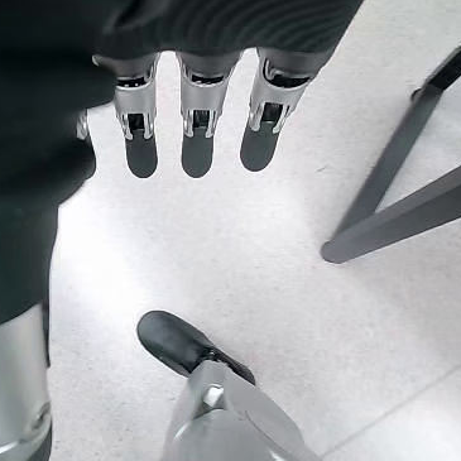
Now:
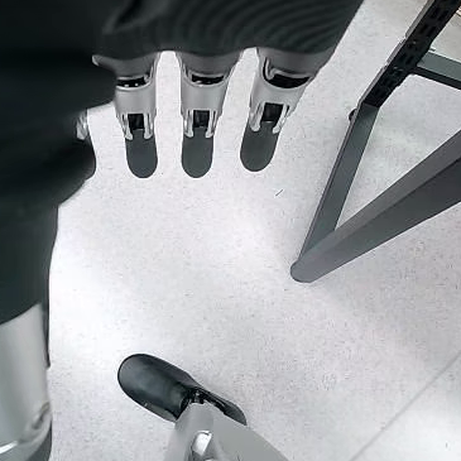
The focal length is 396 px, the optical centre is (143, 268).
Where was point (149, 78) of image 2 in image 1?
on the gripper
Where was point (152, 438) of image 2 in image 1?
[162, 389]
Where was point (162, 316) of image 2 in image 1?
[186, 277]
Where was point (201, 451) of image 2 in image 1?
[211, 402]
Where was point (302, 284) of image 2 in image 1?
[330, 264]
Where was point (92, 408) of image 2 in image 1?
[109, 354]
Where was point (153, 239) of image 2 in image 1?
[187, 200]
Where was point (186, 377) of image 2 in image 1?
[202, 336]
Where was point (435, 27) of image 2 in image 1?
out of view
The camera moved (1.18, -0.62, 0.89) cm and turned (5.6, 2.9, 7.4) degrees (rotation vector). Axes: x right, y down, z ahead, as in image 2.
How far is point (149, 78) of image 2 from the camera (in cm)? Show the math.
Same point in image 1: it moves with the camera, so can't triangulate
Estimated depth ~ 14.2 cm
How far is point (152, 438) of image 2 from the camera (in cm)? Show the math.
Same point in image 1: (162, 389)
Lens distortion: small
Without the rotation = (162, 389) rotated by (-5.6, -2.9, -7.4) degrees = (161, 430)
Parallax in x = 161 - 152 = 9 px, too small to triangulate
Estimated depth ~ 53.4 cm
